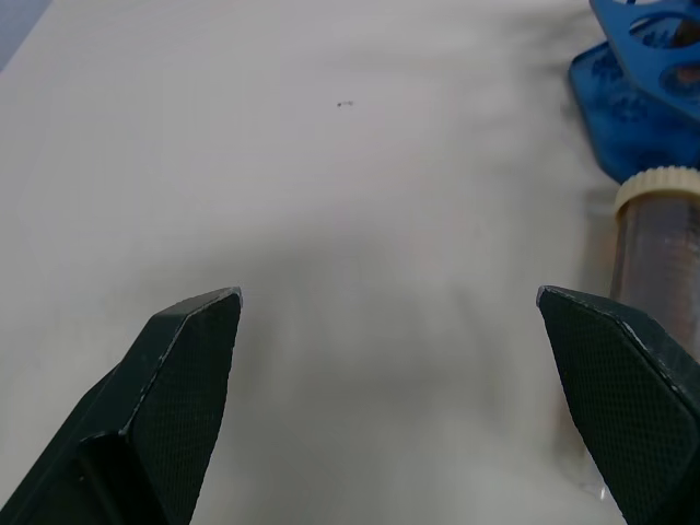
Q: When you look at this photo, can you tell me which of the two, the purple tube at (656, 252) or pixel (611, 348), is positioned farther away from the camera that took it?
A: The purple tube at (656, 252)
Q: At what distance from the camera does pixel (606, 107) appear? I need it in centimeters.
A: 20.0 cm
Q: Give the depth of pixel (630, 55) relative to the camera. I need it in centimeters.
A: 17.5 cm
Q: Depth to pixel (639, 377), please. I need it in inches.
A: 2.6 in
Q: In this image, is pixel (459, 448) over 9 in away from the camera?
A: No
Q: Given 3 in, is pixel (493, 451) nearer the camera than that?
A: No
